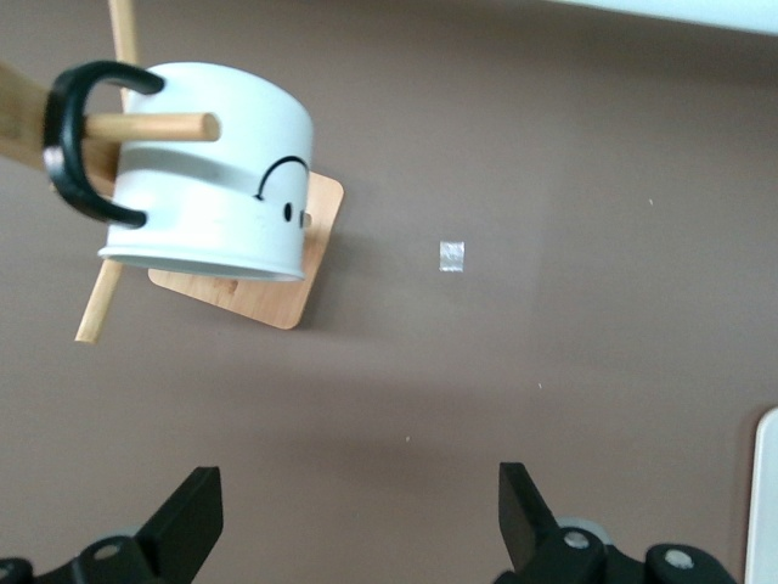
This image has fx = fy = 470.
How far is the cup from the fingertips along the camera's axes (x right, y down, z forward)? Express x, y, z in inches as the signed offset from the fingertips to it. (-2.7, -3.9, 1.1)
